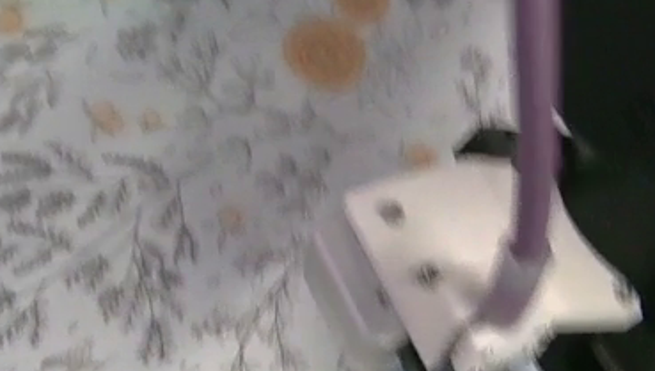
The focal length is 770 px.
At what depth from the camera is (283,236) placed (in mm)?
325

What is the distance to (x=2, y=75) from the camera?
1.048 feet

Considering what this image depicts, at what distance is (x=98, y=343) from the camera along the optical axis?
0.941 ft

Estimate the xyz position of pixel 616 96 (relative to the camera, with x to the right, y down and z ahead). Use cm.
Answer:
(5.1, -1.6, 14.1)

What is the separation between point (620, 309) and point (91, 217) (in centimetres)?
19.9

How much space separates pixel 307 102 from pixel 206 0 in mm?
68

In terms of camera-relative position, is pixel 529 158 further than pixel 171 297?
No

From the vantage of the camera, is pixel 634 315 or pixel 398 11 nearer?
pixel 634 315

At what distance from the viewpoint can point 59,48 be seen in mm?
331

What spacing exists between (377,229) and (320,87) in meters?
0.173

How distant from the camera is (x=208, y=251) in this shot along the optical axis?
0.313m

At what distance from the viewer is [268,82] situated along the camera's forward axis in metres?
0.352

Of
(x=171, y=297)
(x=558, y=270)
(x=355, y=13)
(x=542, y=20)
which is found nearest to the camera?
(x=542, y=20)

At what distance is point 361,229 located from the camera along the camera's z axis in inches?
7.68

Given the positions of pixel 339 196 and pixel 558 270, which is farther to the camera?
pixel 339 196

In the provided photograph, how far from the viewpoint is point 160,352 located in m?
0.292

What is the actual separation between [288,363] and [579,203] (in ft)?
0.445

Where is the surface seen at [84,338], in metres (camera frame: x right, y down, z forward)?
(-0.094, 0.059, 0.286)

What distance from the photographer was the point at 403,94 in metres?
0.369

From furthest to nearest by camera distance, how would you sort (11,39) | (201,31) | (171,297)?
1. (201,31)
2. (11,39)
3. (171,297)

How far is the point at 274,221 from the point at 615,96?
20.1 cm

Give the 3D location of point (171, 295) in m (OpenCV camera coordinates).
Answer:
(-0.063, 0.044, 0.302)
